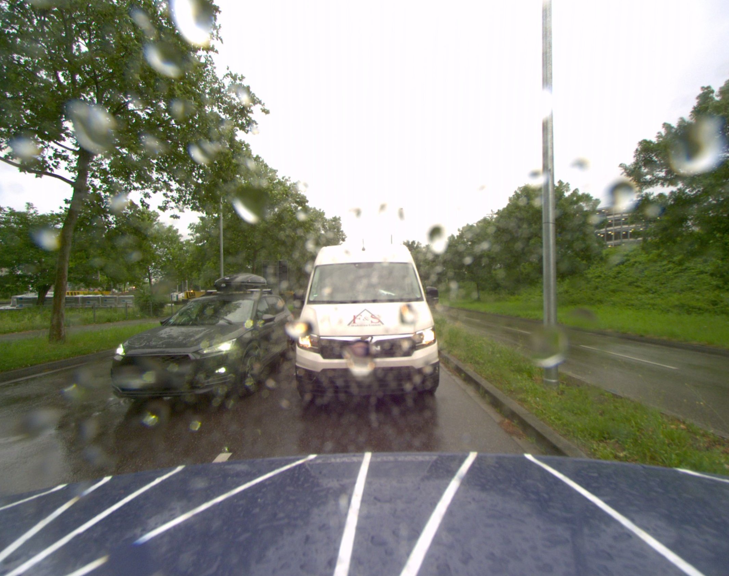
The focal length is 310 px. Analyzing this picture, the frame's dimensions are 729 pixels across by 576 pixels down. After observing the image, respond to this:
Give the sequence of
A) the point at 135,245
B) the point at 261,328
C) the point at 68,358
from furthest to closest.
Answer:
1. the point at 135,245
2. the point at 68,358
3. the point at 261,328

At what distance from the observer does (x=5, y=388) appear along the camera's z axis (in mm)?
6242

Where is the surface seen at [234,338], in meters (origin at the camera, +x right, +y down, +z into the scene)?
(-2.01, 0.77, 4.78)

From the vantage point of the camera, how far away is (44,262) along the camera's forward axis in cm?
2242

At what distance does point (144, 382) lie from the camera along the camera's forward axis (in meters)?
4.16

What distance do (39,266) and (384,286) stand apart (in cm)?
3519

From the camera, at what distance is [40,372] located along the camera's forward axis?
7.06 metres

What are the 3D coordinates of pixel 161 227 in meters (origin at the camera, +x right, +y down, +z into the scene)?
(-27.38, -8.05, 42.33)

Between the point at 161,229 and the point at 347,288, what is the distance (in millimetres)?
45995

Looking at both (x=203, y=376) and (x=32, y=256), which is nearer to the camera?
(x=203, y=376)

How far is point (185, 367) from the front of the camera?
397cm

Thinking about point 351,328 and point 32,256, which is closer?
point 351,328

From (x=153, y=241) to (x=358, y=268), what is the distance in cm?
1190

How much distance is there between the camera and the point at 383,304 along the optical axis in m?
4.88

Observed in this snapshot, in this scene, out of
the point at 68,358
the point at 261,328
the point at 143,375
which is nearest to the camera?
the point at 143,375

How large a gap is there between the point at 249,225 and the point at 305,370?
85.8 ft

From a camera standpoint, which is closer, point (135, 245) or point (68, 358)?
point (68, 358)

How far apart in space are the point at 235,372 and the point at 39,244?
2840 cm

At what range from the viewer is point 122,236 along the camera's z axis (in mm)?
13607

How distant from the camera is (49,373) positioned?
23.8 ft

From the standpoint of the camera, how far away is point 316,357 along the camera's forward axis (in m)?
4.03

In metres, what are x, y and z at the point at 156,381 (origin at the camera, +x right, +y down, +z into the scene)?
(-2.71, 1.22, 4.05)

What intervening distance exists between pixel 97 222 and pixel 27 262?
17.7 metres
